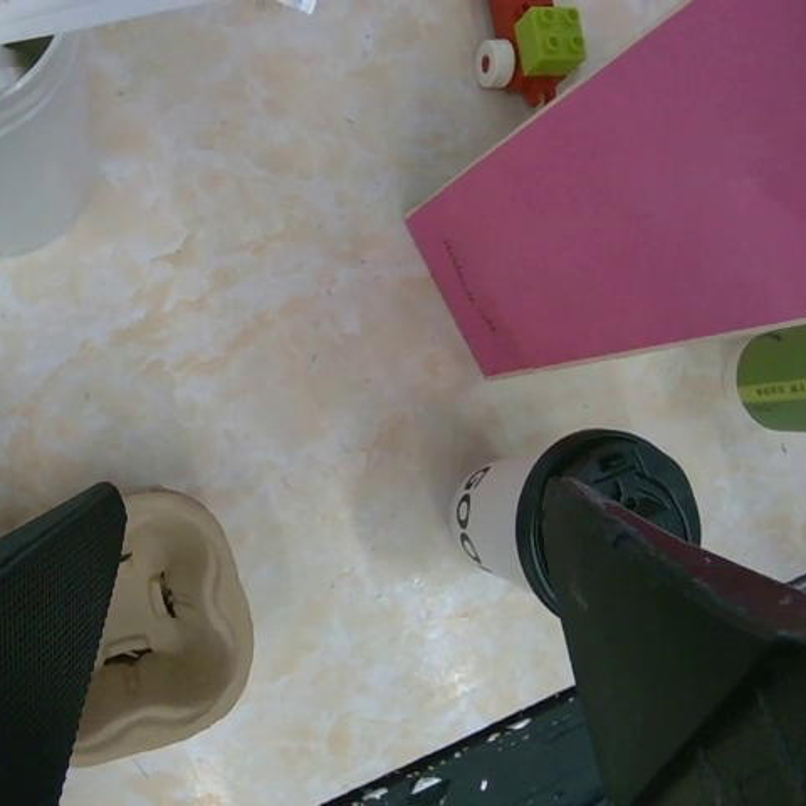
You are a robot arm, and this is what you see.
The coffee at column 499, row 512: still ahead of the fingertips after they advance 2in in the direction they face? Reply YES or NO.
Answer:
YES
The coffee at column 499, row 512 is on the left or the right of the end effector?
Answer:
right
